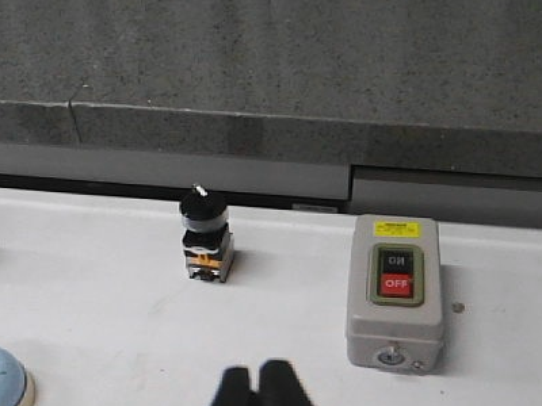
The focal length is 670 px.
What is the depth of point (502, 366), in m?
0.440
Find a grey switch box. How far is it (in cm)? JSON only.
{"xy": [396, 295], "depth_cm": 41.9}
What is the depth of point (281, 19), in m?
0.625
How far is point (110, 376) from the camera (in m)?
0.450
